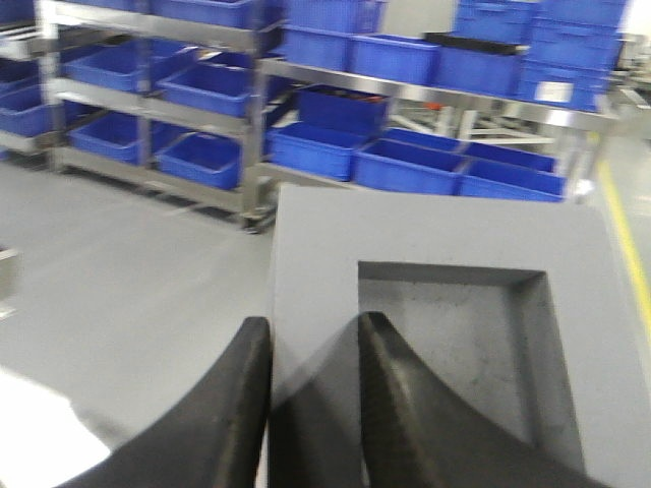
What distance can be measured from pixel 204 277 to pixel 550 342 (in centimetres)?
214.5

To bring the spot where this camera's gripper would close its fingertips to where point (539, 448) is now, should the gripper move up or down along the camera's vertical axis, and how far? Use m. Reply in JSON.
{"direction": "down", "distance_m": 0.024}

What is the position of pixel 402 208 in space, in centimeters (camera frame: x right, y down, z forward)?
(2.2, -0.4, 12.9)

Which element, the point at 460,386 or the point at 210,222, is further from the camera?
the point at 210,222

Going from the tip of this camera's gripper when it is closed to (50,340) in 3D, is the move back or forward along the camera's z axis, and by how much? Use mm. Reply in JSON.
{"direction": "forward", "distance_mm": 1605}

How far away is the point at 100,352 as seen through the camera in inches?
66.82

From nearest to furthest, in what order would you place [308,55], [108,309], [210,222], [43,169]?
[108,309]
[308,55]
[210,222]
[43,169]

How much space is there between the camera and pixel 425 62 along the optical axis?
2027 millimetres

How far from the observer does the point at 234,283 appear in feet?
7.133

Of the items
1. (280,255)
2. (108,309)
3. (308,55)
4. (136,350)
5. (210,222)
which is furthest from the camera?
(210,222)

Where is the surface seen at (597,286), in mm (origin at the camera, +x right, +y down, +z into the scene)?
(71, 16, 128)

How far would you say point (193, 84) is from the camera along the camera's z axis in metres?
2.821

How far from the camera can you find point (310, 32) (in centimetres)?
221.3

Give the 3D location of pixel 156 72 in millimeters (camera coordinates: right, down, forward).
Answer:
(-866, -823, 2735)

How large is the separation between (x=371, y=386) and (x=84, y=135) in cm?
322.4

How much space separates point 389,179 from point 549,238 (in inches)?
86.32

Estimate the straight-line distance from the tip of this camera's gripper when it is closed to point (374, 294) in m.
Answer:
0.022

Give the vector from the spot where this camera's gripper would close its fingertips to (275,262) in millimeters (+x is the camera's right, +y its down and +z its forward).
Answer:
(-10, -20, 5)

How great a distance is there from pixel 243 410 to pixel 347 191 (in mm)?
66

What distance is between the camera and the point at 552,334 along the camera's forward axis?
12.4 centimetres

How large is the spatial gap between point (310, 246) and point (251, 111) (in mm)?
2378

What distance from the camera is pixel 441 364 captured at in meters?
0.127

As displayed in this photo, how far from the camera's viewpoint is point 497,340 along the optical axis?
131 millimetres

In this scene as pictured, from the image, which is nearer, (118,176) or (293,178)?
(293,178)

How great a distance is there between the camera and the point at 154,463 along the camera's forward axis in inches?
2.48

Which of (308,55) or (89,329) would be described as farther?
(308,55)

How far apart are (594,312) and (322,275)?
68 mm
